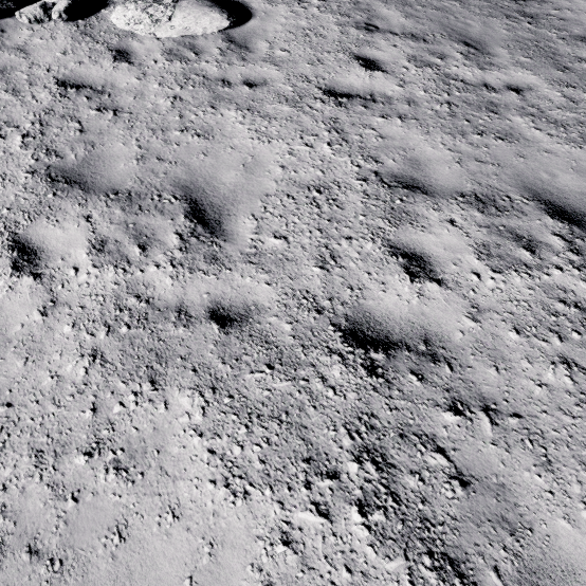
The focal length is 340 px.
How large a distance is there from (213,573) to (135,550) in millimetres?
552

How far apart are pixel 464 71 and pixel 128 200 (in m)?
5.66

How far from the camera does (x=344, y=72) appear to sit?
568 centimetres

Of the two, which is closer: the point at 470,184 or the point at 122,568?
the point at 122,568

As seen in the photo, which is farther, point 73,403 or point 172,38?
point 172,38

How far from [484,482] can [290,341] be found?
5.86 ft

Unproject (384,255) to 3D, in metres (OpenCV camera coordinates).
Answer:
(0.96, -0.39, 3.62)

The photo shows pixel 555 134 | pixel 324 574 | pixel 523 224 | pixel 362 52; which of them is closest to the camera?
pixel 324 574

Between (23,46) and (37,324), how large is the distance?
18.3ft

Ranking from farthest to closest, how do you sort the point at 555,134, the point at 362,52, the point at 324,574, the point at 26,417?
the point at 362,52, the point at 555,134, the point at 26,417, the point at 324,574

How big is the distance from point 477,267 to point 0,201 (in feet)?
17.9

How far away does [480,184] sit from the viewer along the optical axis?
419 cm

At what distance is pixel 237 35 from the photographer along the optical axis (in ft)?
20.5

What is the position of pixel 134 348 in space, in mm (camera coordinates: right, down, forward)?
(-1449, 511, 3045)

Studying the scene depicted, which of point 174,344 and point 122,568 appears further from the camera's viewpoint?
point 174,344

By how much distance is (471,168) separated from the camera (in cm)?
437

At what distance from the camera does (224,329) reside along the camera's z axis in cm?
314

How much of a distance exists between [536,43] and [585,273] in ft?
17.9

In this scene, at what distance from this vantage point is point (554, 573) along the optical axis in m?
2.08

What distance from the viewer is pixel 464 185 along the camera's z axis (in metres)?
4.17

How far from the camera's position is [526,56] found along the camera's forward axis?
6078 millimetres

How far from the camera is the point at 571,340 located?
3.06m

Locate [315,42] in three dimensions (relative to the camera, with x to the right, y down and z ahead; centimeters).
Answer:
(39, -441, 615)
